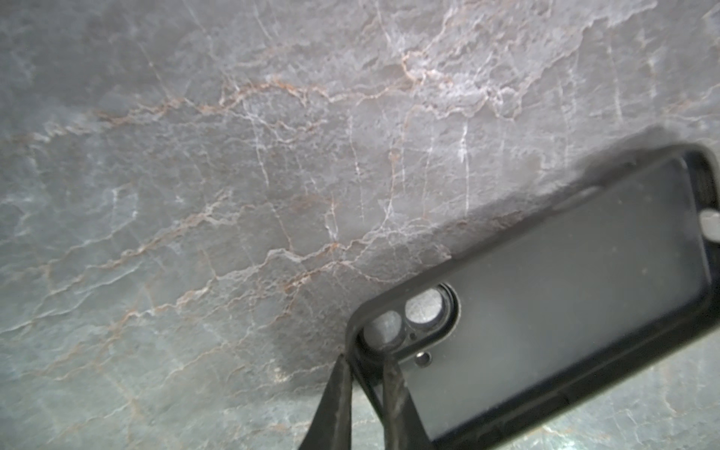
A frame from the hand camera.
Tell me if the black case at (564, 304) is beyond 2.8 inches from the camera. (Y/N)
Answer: Y.
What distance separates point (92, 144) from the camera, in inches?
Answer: 3.2 inches.
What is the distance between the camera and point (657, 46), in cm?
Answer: 9.4 centimeters.
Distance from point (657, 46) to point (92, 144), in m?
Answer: 0.202 meters.
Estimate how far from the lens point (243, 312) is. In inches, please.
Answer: 3.6 inches.
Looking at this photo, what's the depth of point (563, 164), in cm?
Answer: 9.6 centimeters.
